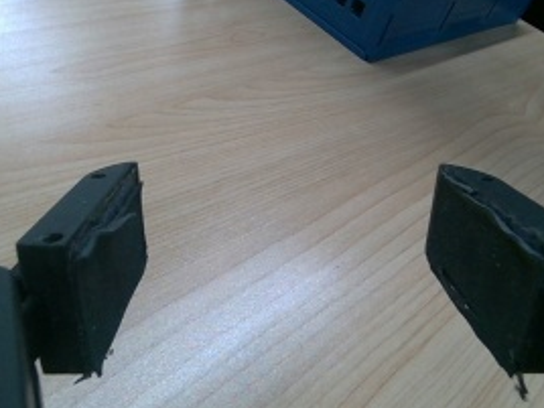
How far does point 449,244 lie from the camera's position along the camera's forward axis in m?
0.099

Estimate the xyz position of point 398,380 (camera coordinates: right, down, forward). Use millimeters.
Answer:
(50, 69, 175)

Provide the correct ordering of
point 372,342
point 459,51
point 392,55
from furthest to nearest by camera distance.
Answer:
point 459,51
point 392,55
point 372,342

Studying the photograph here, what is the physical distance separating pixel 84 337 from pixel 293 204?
0.515ft

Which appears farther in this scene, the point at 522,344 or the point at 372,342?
the point at 372,342

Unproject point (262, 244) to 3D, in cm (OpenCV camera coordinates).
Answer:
(-0.4, 1.8, 20.2)

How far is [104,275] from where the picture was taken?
3.15 inches

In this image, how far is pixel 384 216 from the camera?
0.233 m

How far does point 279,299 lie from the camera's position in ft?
0.610

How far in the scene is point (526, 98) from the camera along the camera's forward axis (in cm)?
35.8

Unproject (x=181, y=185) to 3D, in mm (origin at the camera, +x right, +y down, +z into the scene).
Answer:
(-44, -9, 213)

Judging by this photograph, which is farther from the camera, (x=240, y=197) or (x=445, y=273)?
(x=240, y=197)

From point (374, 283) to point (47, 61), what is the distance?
0.218 m

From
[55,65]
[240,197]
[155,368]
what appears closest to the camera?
[155,368]

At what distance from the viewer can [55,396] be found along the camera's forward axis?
0.142 metres

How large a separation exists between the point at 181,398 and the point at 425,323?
0.356 feet

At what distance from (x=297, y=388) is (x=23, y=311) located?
11.9 centimetres

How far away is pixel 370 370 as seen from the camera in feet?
0.572

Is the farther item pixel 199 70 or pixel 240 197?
pixel 199 70

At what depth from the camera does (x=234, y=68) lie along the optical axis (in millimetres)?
291

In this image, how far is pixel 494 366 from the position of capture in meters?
0.188

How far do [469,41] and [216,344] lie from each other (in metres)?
0.374

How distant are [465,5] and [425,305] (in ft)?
0.952
